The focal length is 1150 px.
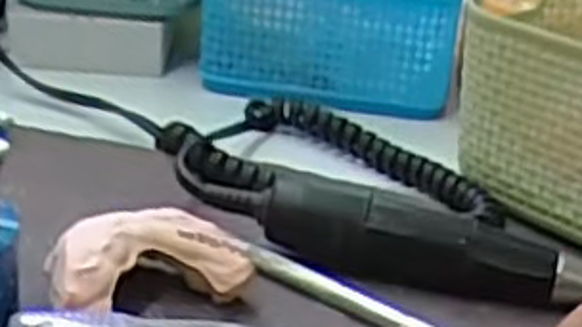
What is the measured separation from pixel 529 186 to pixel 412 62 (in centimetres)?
12.6

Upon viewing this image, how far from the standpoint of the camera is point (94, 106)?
525 millimetres

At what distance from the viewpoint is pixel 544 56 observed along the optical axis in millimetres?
427

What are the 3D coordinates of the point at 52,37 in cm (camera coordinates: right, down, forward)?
(-11.9, -6.3, 57.7)

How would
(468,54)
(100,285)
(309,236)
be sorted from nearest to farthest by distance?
(100,285) → (309,236) → (468,54)

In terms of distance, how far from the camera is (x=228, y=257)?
0.38m

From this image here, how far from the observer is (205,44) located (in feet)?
1.87

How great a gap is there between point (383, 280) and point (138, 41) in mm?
223

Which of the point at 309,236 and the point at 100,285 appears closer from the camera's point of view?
the point at 100,285

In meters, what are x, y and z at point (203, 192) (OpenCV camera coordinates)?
(-0.032, 0.011, 0.425)

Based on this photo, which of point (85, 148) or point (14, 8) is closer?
point (85, 148)

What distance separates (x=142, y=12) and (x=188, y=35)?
0.094 ft

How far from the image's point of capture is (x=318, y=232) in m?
0.41

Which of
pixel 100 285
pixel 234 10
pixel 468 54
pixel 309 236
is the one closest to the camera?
pixel 100 285

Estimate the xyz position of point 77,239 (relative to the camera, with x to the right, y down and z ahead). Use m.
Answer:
(-0.068, 0.024, 0.366)

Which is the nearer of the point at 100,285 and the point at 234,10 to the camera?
the point at 100,285

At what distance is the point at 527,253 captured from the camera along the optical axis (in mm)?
402

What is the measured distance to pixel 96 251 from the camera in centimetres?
36.6

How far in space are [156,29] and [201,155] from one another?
122 mm

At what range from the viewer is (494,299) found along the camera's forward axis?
0.41m

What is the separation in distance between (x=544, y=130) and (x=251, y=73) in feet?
0.57

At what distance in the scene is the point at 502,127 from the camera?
1.490 feet

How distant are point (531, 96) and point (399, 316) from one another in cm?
11.2
